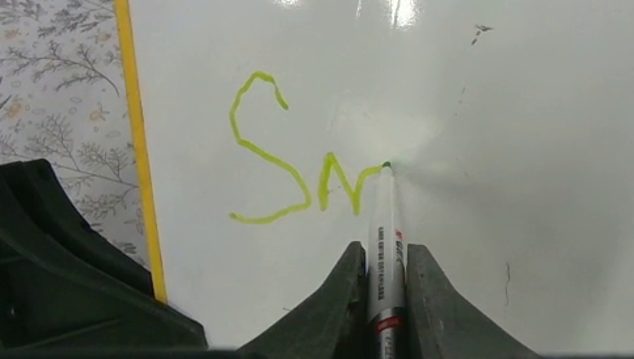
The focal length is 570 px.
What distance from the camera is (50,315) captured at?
266 millimetres

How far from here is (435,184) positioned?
0.630 feet

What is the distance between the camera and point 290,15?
18.8cm

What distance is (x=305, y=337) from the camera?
0.284 ft

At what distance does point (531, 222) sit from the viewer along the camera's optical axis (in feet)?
0.60

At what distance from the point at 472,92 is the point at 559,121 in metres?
0.03

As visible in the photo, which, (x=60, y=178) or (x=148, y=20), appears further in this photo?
(x=60, y=178)

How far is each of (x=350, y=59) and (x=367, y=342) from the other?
0.10 metres

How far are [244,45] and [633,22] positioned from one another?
123mm

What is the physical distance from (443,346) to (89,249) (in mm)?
236

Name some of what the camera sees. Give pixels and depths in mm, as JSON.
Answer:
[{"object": "marker", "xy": [383, 223], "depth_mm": 142}]

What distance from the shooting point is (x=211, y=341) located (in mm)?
267

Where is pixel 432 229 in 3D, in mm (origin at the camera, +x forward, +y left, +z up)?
(200, -42, -18)

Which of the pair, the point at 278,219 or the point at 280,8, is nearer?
the point at 280,8

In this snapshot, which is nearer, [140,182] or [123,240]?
[140,182]

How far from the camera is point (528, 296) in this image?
0.636 feet

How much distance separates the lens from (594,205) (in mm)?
173

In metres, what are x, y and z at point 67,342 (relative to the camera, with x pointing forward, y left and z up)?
(0.267, 0.110, -0.073)
